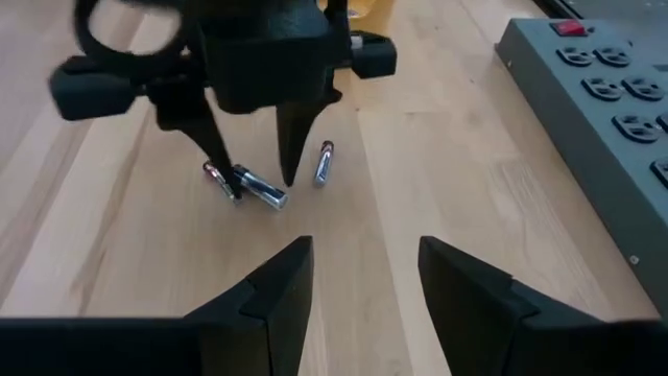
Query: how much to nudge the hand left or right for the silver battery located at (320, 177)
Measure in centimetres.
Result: 2 centimeters to the left
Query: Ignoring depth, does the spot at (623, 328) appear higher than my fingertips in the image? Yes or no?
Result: no
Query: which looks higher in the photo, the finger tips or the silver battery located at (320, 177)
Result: the silver battery located at (320, 177)
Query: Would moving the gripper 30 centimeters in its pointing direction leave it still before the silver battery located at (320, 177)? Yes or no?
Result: no
